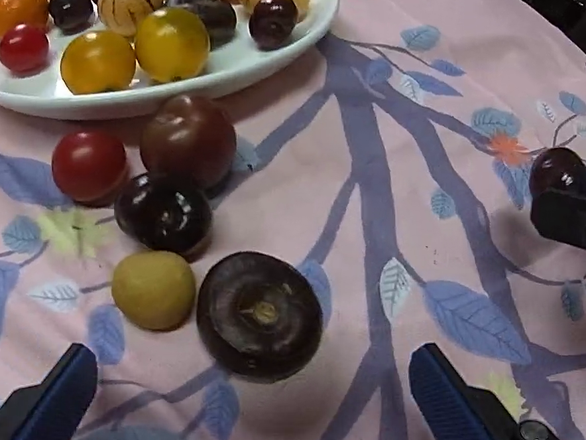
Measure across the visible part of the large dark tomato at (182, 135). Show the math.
Actual size ≈ 3.7 cm
Opposite edges: (146, 124), (234, 153)
Apparent size = √((234 - 146)² + (153 - 124)²) = 93 px
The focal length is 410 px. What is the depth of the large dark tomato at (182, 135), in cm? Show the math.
Distance from the camera = focal length × actual size / apparent size = 410 × 3.7 / 93 = 16.3 cm
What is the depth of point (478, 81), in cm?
22.6
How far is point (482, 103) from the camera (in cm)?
21.4
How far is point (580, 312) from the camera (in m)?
0.141
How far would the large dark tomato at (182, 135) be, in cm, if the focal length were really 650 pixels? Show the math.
Distance from the camera = focal length × actual size / apparent size = 650 × 3.7 / 93 = 25.9 cm
